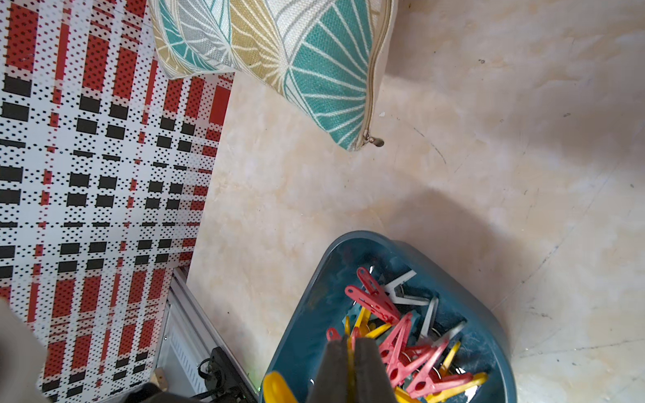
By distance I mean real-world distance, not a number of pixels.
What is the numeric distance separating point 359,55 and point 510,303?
201 millimetres

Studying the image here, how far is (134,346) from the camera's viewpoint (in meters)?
0.606

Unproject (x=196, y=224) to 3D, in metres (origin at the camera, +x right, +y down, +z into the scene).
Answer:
(-0.259, 0.046, 0.604)

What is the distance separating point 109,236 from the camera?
0.503m

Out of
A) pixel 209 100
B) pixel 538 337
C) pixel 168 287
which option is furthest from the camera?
pixel 168 287

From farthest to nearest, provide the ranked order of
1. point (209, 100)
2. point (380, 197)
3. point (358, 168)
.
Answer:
point (209, 100)
point (358, 168)
point (380, 197)

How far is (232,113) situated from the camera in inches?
18.94

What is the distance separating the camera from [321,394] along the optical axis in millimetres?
68

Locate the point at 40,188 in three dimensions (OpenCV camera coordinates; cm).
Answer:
(-39.2, -1.6, 42.5)

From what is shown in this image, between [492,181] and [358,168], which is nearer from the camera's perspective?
[492,181]

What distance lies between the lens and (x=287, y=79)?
19.6 centimetres

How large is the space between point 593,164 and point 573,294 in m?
0.083

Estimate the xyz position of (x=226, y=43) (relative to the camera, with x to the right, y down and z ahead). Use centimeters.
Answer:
(-7.8, -12.2, 23.8)

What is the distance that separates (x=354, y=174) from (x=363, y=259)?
0.088 m

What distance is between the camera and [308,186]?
35.0 cm

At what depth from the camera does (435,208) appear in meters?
0.240

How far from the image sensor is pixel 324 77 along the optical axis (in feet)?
0.589

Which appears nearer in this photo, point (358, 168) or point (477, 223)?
point (477, 223)

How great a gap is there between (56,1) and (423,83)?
456 millimetres

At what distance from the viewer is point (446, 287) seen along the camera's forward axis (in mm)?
171

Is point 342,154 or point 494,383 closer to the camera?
point 494,383

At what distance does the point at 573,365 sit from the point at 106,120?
1.983 ft

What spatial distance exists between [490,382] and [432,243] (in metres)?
0.107
